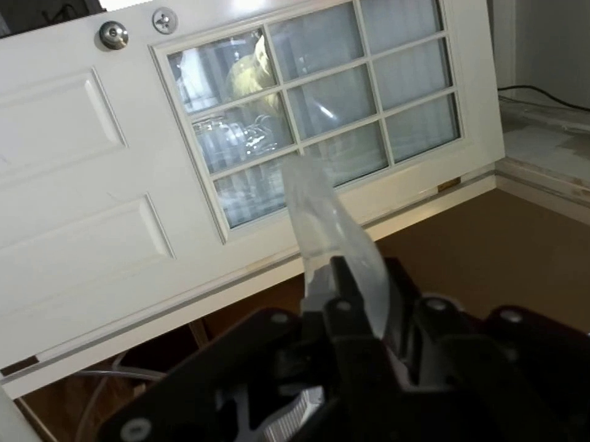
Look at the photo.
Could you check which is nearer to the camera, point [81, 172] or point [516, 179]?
point [81, 172]

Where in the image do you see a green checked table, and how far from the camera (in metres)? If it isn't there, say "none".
none

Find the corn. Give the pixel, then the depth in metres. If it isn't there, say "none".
none

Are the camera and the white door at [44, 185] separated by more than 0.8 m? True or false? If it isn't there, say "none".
true

